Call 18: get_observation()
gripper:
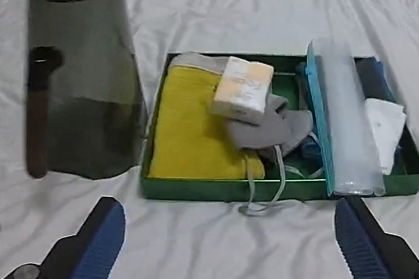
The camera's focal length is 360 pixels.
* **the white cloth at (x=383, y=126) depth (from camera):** 0.36 m.
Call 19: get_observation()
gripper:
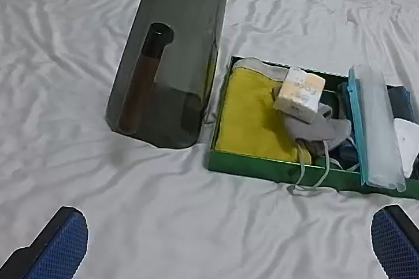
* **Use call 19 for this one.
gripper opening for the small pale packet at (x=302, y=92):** 0.05 m.
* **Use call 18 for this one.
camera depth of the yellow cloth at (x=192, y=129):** 0.37 m.
